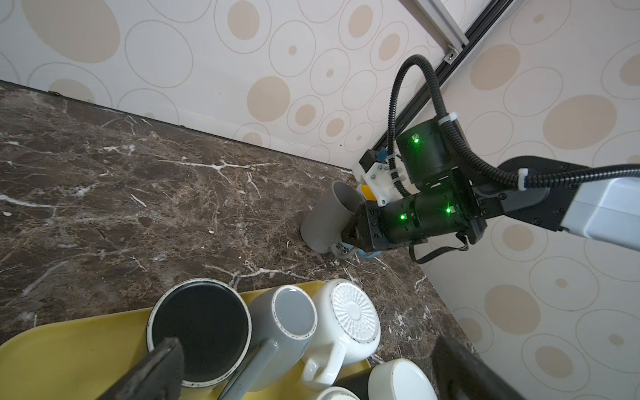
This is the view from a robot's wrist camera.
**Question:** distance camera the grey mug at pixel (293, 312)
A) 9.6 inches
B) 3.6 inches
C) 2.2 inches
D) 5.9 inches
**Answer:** A

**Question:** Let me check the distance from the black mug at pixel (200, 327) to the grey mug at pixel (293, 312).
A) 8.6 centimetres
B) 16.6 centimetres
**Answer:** A

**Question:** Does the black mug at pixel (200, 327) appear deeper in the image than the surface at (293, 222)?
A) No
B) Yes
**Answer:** A

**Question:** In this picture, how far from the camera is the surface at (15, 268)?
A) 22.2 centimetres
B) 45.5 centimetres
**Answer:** A

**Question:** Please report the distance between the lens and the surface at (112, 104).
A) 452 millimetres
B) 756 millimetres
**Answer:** A

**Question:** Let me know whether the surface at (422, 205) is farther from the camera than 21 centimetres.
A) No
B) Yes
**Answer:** B

